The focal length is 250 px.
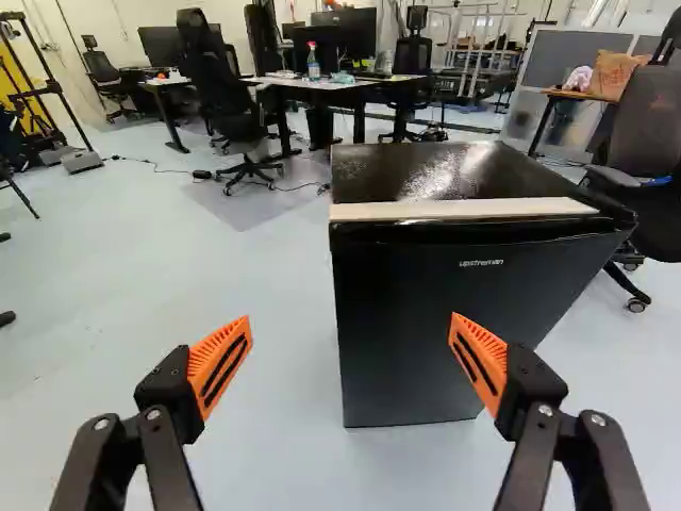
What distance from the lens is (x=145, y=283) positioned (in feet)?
4.629

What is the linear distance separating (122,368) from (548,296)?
4.793ft

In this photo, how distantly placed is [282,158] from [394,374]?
2.989m

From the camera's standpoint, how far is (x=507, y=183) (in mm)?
471

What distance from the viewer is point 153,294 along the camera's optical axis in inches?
52.96

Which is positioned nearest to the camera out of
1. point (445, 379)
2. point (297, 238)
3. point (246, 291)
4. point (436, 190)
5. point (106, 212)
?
point (436, 190)

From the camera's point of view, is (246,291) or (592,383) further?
(246,291)

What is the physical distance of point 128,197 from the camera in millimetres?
2305

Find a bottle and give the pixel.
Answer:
(314, 62)

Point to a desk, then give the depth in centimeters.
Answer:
(350, 87), 165.9 centimeters

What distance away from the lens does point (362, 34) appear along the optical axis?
2040mm

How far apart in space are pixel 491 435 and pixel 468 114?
5222 mm

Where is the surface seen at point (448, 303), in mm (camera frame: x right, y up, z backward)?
(177, -68, -457)

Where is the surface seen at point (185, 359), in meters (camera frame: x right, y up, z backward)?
(-0.081, -0.046, -0.125)

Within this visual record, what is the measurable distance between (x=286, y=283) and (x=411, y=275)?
107.6 cm

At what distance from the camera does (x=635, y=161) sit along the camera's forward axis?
1.104 m

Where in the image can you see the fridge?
[448, 310]

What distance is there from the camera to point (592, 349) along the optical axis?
1.072 meters

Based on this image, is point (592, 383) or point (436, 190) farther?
point (592, 383)

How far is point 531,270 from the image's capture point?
41.7 centimetres
